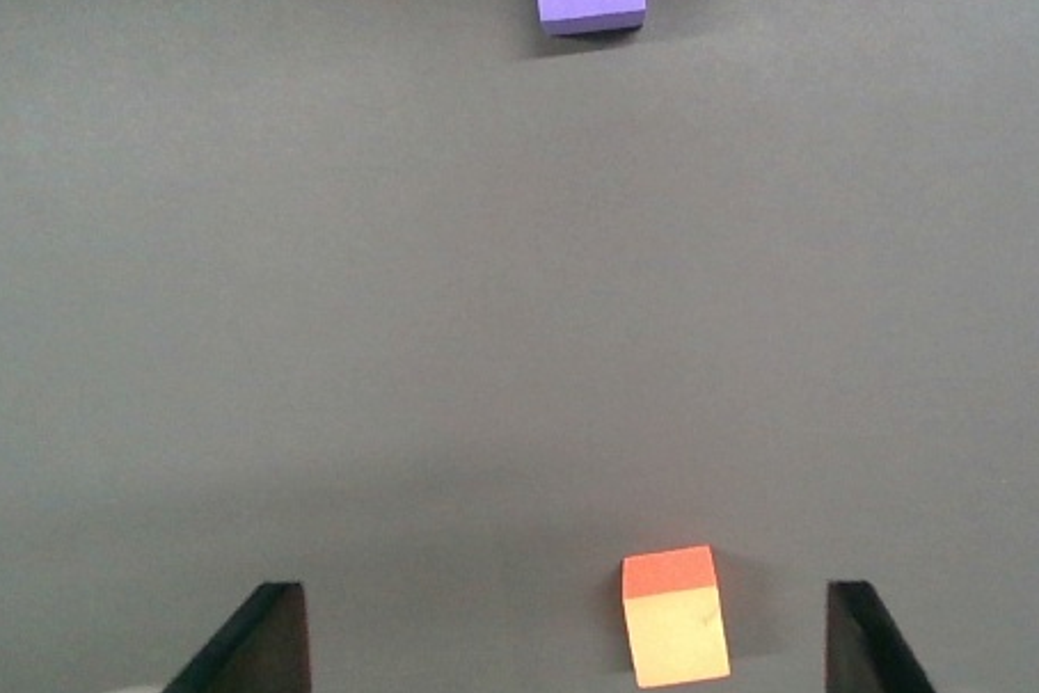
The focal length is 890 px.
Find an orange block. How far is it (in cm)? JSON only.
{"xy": [671, 588], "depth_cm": 57.4}
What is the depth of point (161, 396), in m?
0.613
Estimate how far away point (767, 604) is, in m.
0.626
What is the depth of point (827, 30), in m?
0.565
